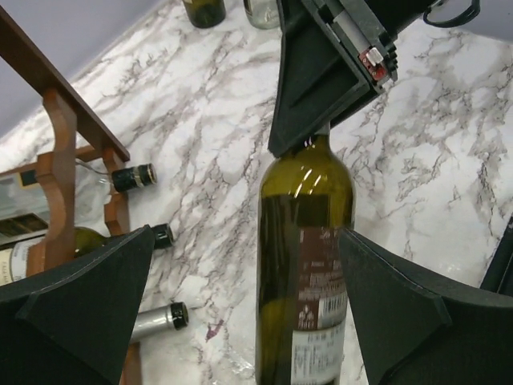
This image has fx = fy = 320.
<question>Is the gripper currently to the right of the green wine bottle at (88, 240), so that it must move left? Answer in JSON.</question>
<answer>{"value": true}</answer>
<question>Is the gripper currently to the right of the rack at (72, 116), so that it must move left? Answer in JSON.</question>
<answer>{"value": true}</answer>
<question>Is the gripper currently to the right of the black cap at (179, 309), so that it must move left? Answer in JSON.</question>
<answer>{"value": true}</answer>
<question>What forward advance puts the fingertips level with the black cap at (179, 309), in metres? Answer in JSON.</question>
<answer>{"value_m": 0.038}</answer>
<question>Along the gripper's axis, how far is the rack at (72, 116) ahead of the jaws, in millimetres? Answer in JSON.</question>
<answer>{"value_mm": 219}</answer>
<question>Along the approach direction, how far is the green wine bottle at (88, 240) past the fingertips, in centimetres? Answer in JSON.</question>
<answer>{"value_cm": 11.2}</answer>
